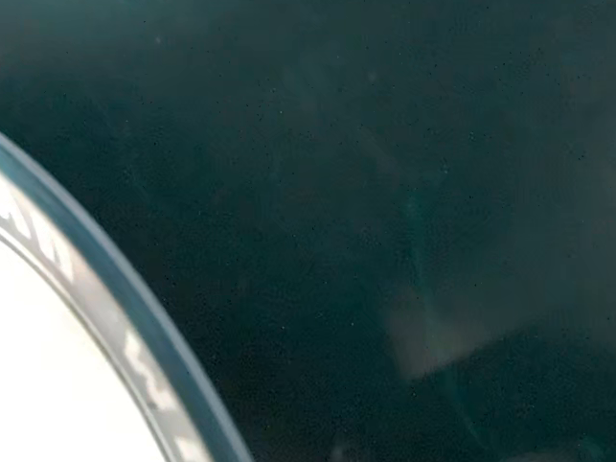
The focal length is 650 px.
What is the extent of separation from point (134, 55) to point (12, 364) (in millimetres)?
64

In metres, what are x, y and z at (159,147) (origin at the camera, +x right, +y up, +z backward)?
(-0.024, 0.013, -0.103)

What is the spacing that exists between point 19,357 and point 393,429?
69 millimetres

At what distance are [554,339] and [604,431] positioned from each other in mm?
10

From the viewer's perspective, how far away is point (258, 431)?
4.28 inches

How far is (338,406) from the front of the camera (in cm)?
10.2

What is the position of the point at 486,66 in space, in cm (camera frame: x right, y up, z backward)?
(2.0, 1.9, -8.5)

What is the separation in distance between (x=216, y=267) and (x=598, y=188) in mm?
51

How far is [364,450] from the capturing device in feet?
0.335

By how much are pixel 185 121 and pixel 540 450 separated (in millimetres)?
61

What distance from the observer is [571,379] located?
9.0 centimetres

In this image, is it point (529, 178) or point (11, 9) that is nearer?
point (529, 178)

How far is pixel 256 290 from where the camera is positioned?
10.3cm

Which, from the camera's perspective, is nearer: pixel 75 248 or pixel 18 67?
pixel 75 248

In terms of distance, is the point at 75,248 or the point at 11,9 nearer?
the point at 75,248

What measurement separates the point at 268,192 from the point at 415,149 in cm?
2.1

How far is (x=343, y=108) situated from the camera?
0.092m

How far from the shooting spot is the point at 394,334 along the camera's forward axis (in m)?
0.096

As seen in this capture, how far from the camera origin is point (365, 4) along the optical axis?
87 mm

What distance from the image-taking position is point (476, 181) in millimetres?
88

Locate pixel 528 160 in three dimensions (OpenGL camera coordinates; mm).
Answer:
(24, 8, -86)
